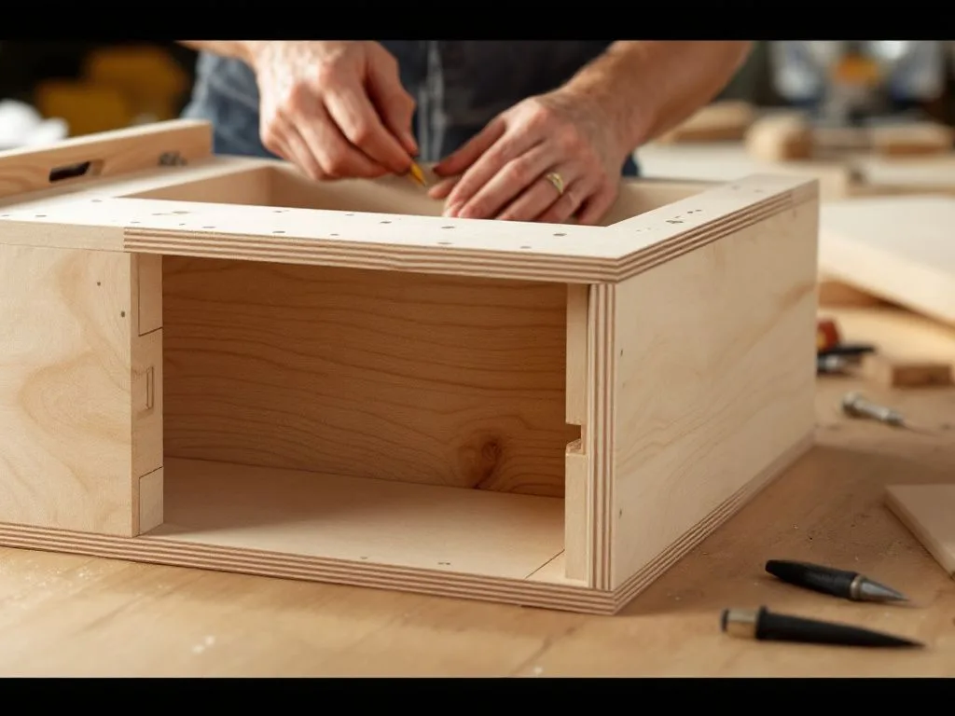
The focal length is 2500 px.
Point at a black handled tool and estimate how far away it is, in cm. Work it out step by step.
Position in the image: (801, 629)
Edge pixels: (721, 620), (921, 645)
Apparent size = sqrt((921 - 721)^2 + (645 - 620)^2) = 202 px
True size: about 12.0 cm
Distance from the camera = focal length * true size / apparent size = 2500 * 12.0 / 202 = 148.5 cm
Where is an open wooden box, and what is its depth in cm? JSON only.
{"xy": [331, 370], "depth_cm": 178.4}
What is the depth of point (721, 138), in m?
3.341
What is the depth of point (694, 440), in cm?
164.8
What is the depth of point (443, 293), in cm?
175.4
